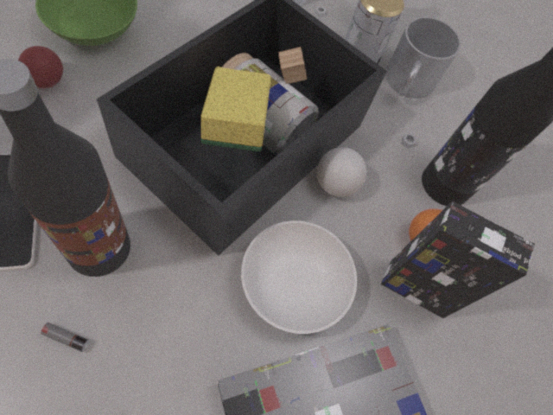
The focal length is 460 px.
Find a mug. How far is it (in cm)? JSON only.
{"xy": [418, 63], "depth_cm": 67.8}
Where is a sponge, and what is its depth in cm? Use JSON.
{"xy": [236, 109], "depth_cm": 51.2}
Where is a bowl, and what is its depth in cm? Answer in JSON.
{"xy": [87, 19], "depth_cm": 72.6}
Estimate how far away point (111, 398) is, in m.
0.50
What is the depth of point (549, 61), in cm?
45.8
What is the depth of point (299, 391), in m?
0.50
